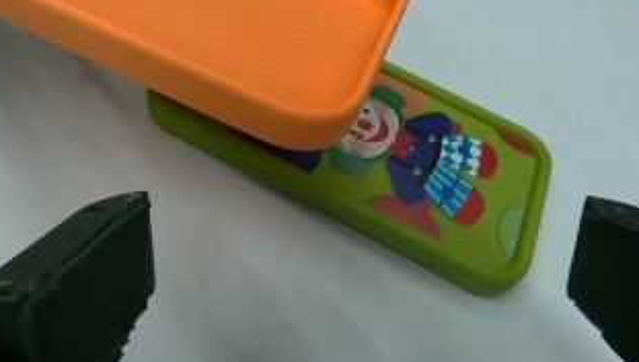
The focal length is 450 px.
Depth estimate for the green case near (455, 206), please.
About 15.8 cm.
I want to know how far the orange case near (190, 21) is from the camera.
About 11.1 cm.
